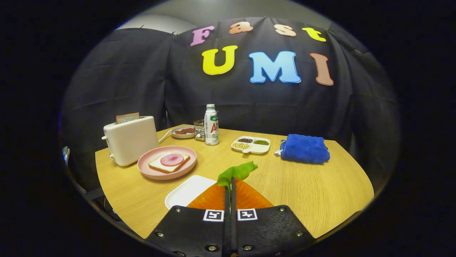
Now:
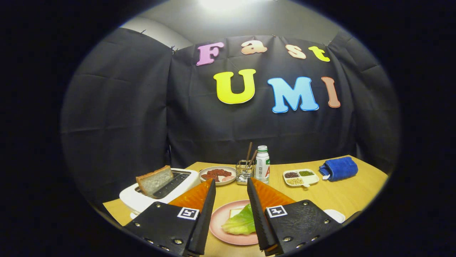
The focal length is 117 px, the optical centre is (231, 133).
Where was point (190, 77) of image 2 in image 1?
[184, 55]
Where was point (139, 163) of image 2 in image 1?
hidden
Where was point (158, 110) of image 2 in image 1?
[157, 83]
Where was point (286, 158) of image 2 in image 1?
[261, 128]
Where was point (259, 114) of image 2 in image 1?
[237, 84]
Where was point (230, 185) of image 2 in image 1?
[190, 140]
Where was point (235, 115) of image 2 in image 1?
[215, 85]
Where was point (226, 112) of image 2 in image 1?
[208, 82]
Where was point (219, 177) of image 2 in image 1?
[187, 133]
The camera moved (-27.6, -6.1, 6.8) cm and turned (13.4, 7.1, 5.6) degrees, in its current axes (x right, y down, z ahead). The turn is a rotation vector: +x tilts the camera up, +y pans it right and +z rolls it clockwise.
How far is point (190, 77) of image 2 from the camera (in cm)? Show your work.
In image 1: (184, 55)
Lens distortion: too large to triangulate
Depth ≈ 83.5 cm
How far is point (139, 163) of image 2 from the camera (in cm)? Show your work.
In image 1: hidden, so can't triangulate
Depth ≈ 61.8 cm
